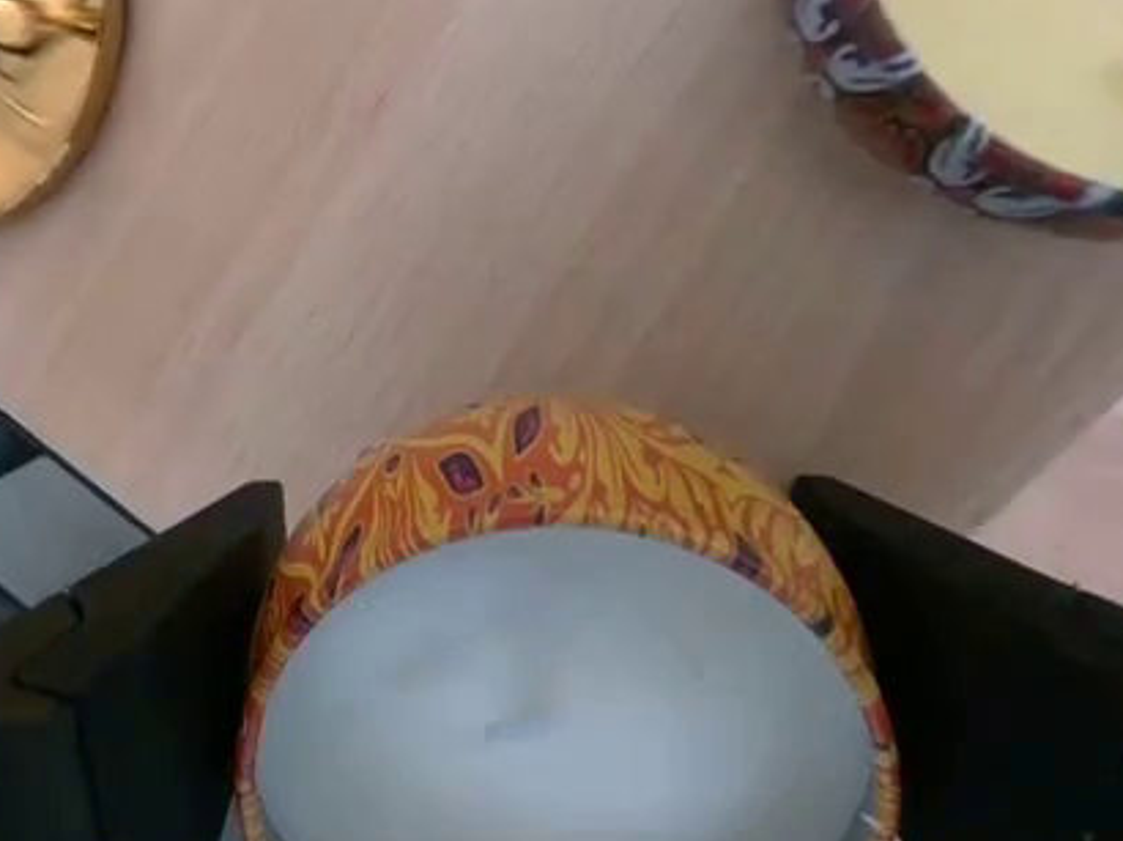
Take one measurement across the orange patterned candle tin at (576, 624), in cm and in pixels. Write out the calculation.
Physical span ≈ 5.3 cm
Edge pixels: (258, 624), (861, 624)
Apparent span = 861 − 258 = 603 px
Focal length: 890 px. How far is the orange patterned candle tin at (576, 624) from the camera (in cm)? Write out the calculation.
Depth = focal length × physical span / apparent span = 890 × 5.3 / 603 = 7.8 cm
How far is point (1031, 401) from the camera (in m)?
0.101
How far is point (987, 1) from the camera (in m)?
0.067
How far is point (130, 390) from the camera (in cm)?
13.1
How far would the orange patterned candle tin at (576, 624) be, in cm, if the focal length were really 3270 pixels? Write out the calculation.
Depth = focal length × physical span / apparent span = 3270 × 5.3 / 603 = 28.7 cm
